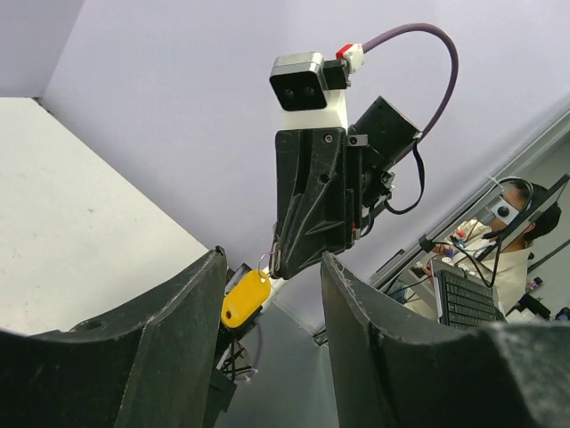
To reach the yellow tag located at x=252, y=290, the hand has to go left.
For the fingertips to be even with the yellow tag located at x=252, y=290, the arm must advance 3 centimeters.
